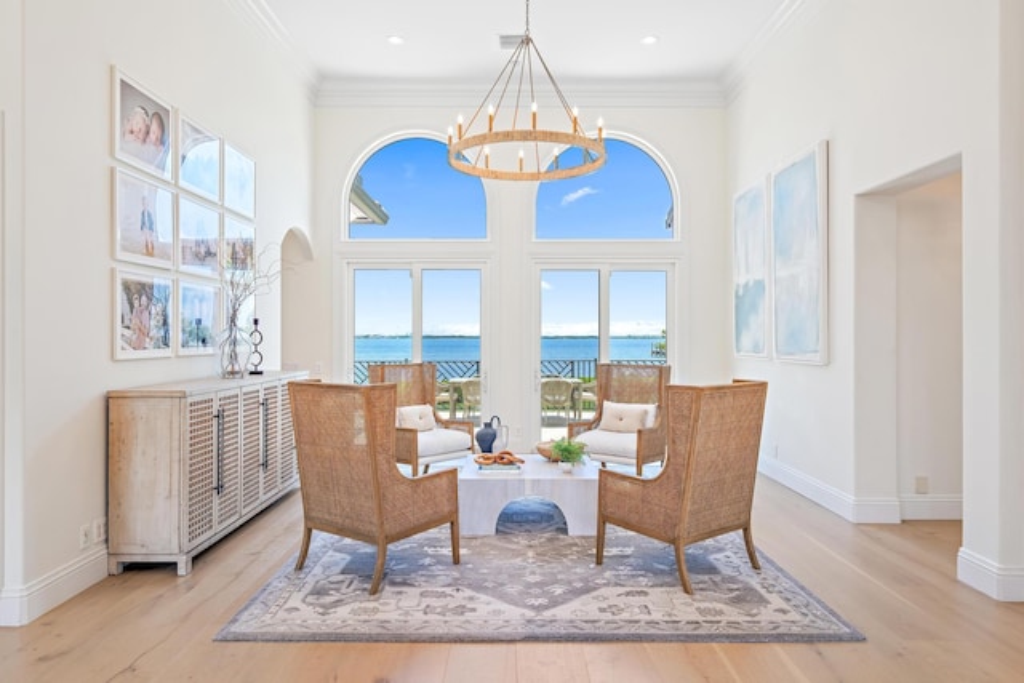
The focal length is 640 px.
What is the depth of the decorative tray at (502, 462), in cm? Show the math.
Opposite edges: (473, 462), (524, 461)
Physical span ≈ 35.6 cm
Apparent span = √((524 - 473)² + (462 - 461)²) = 51 px
Depth = focal length · physical span / apparent span = 640 · 35.6 / 51 = 446.7 cm
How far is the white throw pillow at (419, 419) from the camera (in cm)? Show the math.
Opposite edges: (396, 418), (435, 418)
Physical span ≈ 33.6 cm
Apparent span = 435 - 396 = 39 px
Depth = focal length · physical span / apparent span = 640 · 33.6 / 39 = 551.4 cm
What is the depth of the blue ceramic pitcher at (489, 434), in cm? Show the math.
Opposite edges: (493, 415), (484, 453)
Physical span ≈ 29.3 cm
Apparent span = √((493 - 484)² + (453 - 415)²) = 39 px
Depth = focal length · physical span / apparent span = 640 · 29.3 / 39 = 480.8 cm
